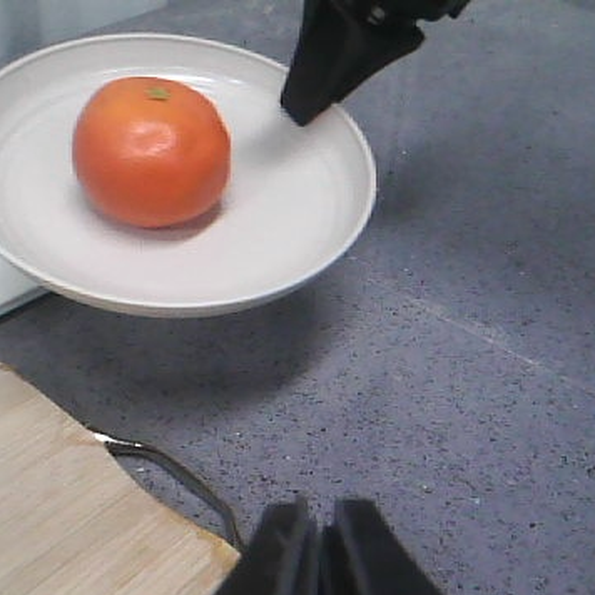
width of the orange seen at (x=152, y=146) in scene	0.070 m
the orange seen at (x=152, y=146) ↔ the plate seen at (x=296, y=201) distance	0.086 m
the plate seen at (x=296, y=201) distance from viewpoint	0.415 m
